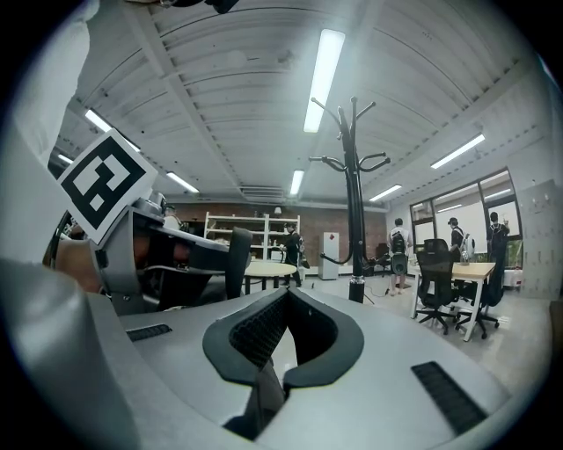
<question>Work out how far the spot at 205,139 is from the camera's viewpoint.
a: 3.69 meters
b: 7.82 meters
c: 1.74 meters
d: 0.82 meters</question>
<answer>c</answer>
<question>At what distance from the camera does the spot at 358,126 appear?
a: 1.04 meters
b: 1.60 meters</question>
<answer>b</answer>
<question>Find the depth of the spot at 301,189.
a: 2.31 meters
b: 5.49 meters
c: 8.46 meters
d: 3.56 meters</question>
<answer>d</answer>
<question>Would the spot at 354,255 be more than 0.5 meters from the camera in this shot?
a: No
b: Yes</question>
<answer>a</answer>
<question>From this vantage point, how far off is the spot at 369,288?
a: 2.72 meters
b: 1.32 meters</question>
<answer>a</answer>
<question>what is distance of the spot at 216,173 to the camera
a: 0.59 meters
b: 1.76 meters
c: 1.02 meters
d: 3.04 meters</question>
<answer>d</answer>
